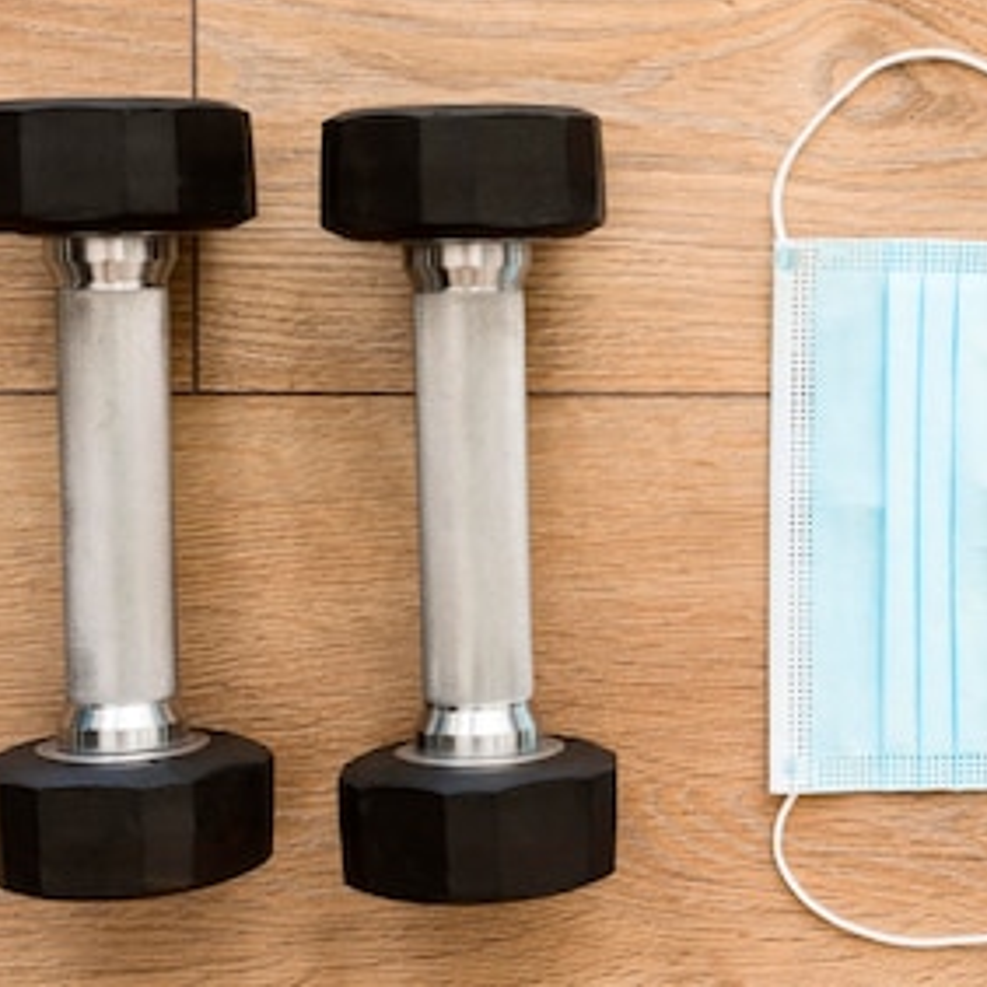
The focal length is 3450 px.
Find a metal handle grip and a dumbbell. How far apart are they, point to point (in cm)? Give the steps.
Metal handle grip: at (117, 495), depth ≈ 102.5 cm
Dumbbell: at (117, 498), depth ≈ 102.5 cm
Offset in the image plane ≈ 0.1 cm
Depth offset = 102.5 − 102.5 = 0.0 cm
Total distance = √(offset in the image plane² + depth offset²) = √(0.1² + 0.0²) = 0.1 cm
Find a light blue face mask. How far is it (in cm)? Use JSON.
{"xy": [925, 512], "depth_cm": 109.4}
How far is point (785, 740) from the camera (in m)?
1.098
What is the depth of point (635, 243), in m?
1.088
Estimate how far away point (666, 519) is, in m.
1.093
